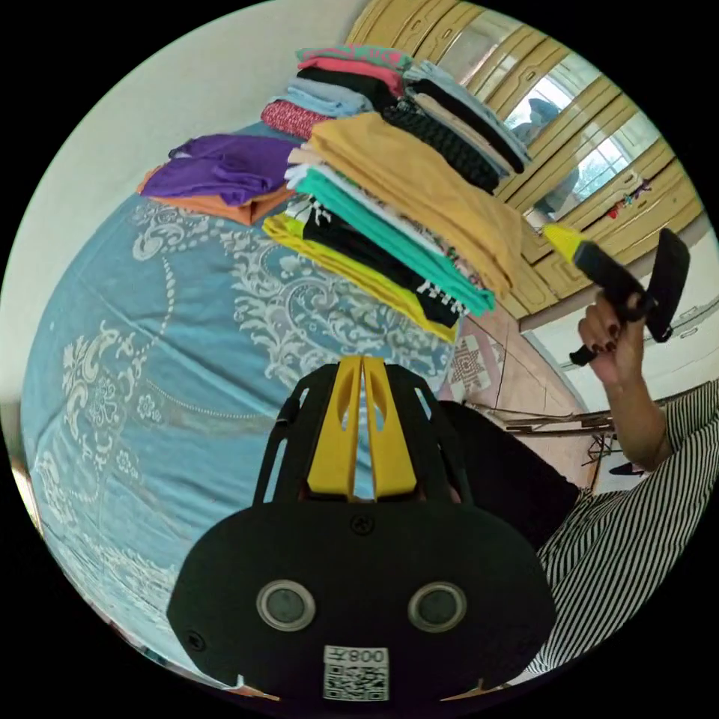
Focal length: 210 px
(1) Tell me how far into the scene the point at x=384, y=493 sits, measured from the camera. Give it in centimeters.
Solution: 6.1 cm
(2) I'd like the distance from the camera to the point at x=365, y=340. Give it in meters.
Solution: 0.311 m
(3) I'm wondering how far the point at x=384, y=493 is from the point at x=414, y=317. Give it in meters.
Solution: 0.316 m
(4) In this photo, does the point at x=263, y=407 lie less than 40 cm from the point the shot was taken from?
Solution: yes
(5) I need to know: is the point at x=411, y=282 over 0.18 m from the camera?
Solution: yes
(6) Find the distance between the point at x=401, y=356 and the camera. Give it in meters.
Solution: 0.321 m
